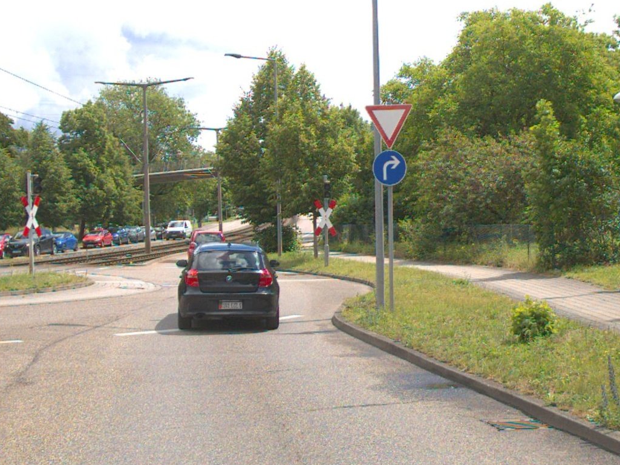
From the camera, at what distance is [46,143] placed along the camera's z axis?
79.4 meters

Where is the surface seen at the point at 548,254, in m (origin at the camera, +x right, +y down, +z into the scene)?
(6.62, 0.58, 26.78)

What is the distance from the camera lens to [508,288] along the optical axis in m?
22.1

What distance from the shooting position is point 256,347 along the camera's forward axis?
561 inches

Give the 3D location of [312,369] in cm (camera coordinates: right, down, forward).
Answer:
(3, 158, 1183)

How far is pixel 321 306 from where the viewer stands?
21.5 meters

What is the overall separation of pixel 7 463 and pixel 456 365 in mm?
5674

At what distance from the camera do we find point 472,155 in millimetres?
35800

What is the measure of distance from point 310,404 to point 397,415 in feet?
3.22

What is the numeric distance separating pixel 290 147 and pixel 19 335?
23.2m

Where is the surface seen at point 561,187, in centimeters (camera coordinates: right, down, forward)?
(674, -116, 2595)

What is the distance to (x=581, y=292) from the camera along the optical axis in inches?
789

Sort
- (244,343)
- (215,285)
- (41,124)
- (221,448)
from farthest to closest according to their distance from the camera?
(41,124)
(215,285)
(244,343)
(221,448)

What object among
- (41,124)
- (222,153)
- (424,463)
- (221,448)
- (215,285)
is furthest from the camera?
(41,124)

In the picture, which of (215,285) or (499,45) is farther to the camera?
(499,45)

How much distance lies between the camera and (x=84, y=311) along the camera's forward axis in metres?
20.4

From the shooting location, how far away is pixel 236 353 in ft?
44.6

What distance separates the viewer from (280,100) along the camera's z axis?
158 feet

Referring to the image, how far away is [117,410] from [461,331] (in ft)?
19.7

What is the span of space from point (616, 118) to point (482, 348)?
103 ft

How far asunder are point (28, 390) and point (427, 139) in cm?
3503

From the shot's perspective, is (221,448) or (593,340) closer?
(221,448)
